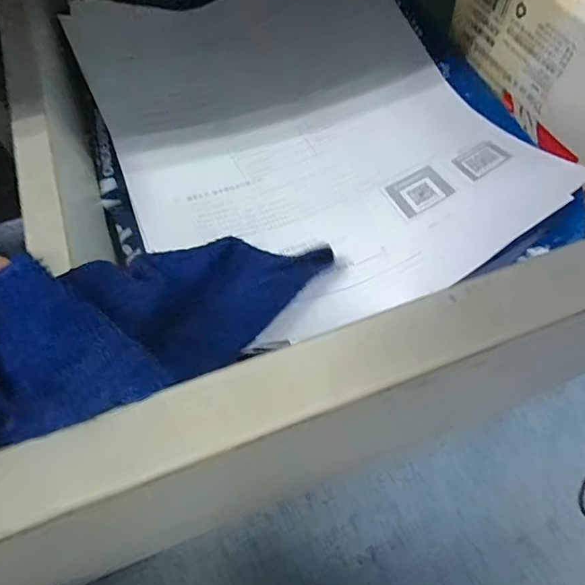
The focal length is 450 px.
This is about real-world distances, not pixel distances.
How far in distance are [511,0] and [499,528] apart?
2.006ft

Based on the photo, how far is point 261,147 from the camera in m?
0.291

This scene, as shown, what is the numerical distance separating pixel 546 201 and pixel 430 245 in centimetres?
6.0

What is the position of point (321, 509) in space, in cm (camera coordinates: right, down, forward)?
(4.2, 30.1, 60.0)

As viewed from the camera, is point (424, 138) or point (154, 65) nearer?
point (424, 138)

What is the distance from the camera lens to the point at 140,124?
294 mm

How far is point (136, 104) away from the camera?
0.992 feet

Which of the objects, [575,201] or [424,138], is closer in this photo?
[575,201]

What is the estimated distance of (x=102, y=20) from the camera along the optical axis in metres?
0.335

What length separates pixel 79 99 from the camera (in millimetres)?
296

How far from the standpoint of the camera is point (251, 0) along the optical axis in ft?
1.159

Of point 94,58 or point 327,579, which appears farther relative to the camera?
point 327,579

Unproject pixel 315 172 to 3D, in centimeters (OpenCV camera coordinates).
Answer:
(1.5, -7.3, 27.8)

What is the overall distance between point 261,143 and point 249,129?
1.5cm

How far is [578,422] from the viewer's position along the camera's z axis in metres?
0.638

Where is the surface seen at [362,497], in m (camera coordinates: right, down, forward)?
(0.099, 0.290, 0.607)

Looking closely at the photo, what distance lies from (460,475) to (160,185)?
0.578m

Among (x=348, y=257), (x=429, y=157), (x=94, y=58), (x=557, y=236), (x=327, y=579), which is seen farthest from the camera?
(x=327, y=579)

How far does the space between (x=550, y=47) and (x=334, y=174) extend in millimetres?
136

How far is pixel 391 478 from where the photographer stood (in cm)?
62.0

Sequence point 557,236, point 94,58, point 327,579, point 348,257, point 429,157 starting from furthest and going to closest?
1. point 327,579
2. point 94,58
3. point 429,157
4. point 348,257
5. point 557,236

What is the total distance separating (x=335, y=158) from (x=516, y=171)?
4.18 inches

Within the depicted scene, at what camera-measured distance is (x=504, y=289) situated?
10.9 cm
